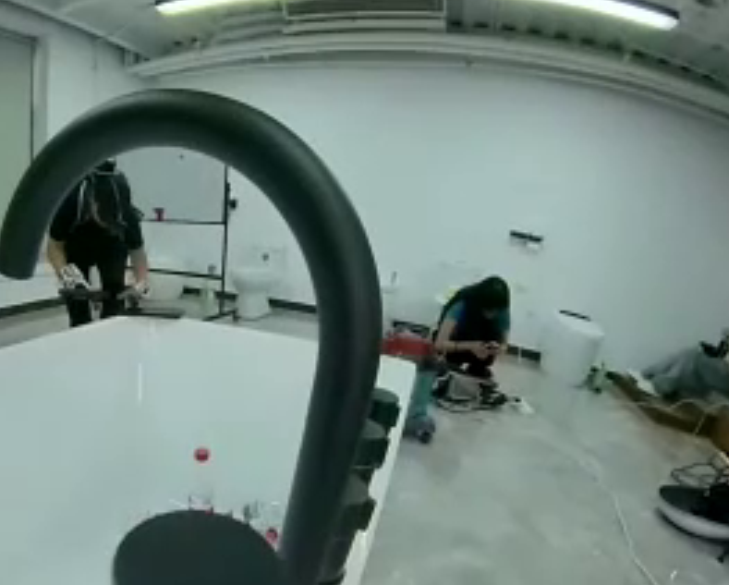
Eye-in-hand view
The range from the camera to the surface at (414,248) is 4370 mm.
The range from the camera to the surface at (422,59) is 4122 mm.
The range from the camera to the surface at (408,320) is 4446 mm.
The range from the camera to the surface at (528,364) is 3976 mm.
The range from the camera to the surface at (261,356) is 929 mm.
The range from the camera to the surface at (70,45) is 3425 mm.
